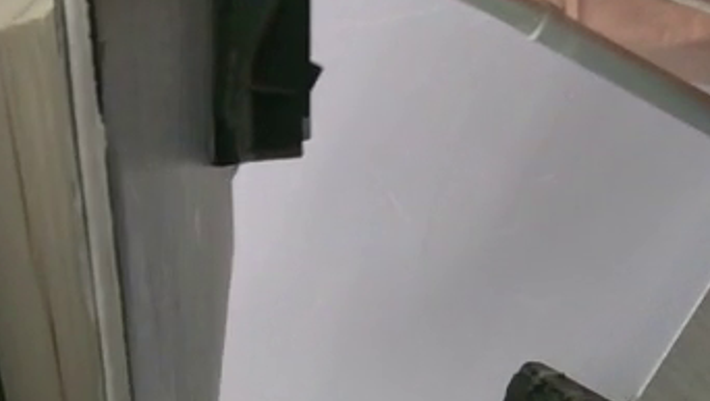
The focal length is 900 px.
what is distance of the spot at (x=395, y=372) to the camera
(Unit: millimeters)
922
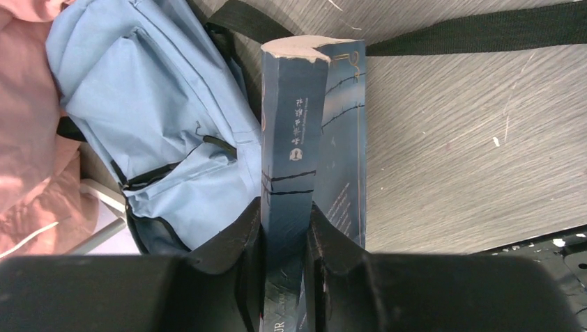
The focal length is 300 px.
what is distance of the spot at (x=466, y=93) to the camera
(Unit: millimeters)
234
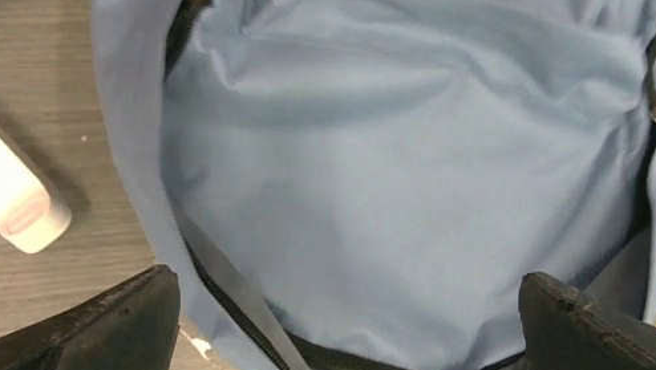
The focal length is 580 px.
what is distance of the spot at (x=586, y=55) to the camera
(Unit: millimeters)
300
